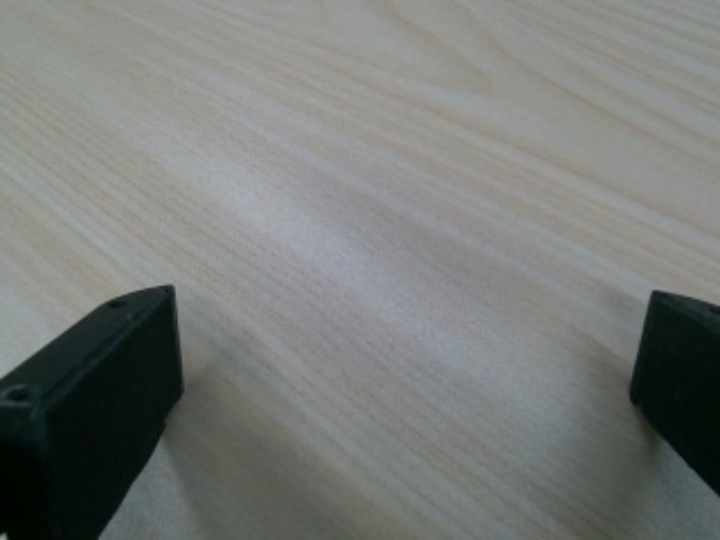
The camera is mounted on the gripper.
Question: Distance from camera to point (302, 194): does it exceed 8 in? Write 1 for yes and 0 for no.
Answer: 0

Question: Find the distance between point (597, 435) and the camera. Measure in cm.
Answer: It's about 10 cm away.

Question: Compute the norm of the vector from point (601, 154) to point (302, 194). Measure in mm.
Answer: That's roughly 79 mm.

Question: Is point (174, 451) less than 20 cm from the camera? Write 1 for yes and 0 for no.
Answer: 1

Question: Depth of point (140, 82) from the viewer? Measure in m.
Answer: Close to 0.14 m.

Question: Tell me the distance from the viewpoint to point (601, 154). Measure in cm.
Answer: About 13 cm.

